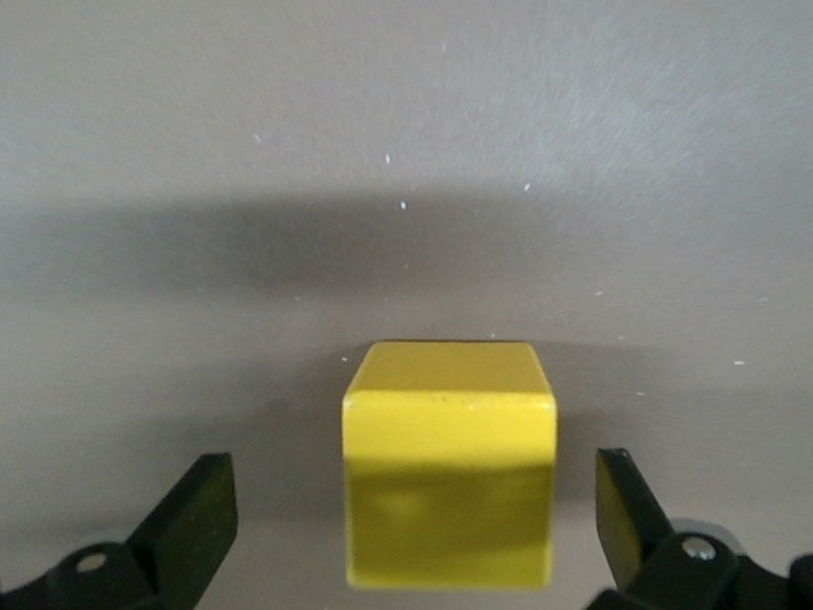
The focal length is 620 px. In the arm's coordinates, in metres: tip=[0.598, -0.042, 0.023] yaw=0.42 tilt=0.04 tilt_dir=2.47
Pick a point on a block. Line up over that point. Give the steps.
Block: pixel (449, 467)
Spot straight below the gripper: (416, 470)
Error right in the picture ≈ 0.010 m
Error up in the picture ≈ 0.007 m
Picture right, in the arm's axes = (cos(yaw), sin(yaw)) = (cos(0.42), sin(0.42)) = (0.913, 0.408)
Picture up, in the arm's axes = (-sin(yaw), cos(yaw)) = (-0.408, 0.913)
Move = error right * picture right + error up * picture up = 0.010 * (0.913, 0.408) + 0.007 * (-0.408, 0.913) = (0.006, 0.010) m
New position = tip + move = (0.598, -0.042) + (0.006, 0.010) = (0.604, -0.032) m
Distance to move = sqrt(0.006^2 + 0.010^2) = 0.012 m
Already lined up (within 0.02 m)? 0.012 < 0.02, so yes
